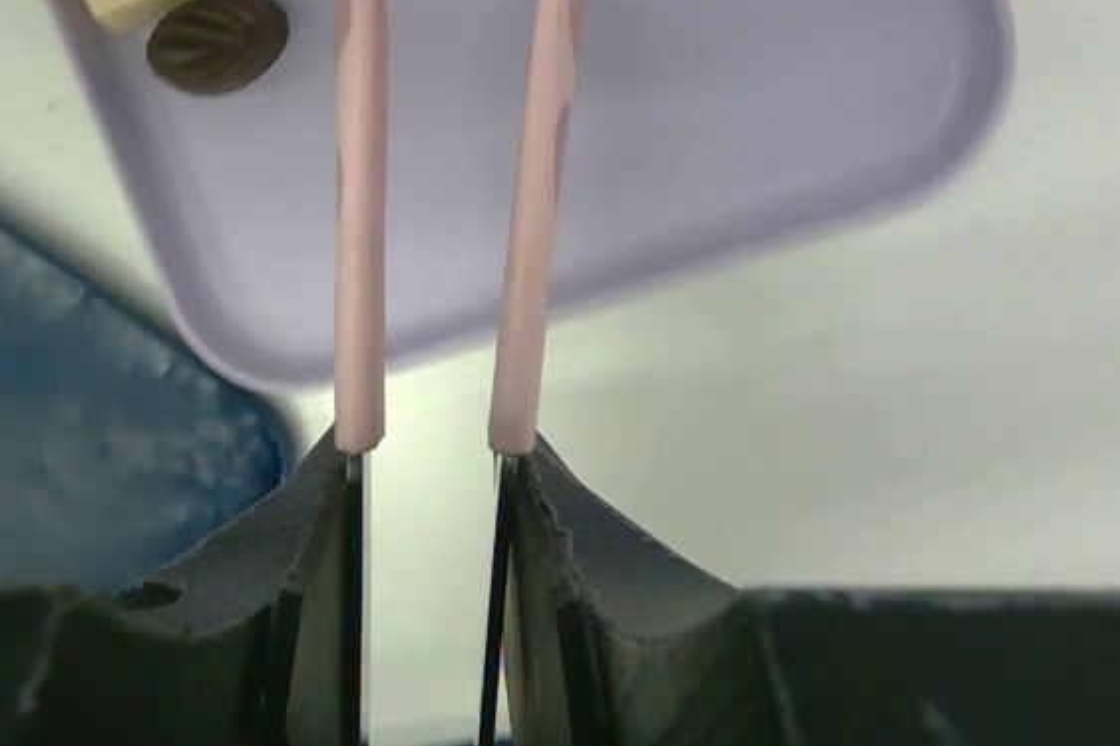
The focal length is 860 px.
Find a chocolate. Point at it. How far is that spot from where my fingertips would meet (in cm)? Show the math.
Where the fingertips would meet: pixel (432, 430), depth ≈ 15.0 cm
Chocolate: pixel (219, 40), depth ≈ 21.5 cm
Ahead = object depth - fingertip depth = 21.5 - 15.0 = 6.5 cm
Right of the fingertips ≈ -5.4 cm
Down from the fingertips ≈ -9.0 cm
Distance = √(ahead² + right² + down²) = √(6.5² + (-5.4)² + (-9.0)²) = 12.3 cm
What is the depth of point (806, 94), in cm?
22.0
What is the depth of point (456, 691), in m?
0.27
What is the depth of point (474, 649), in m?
0.27
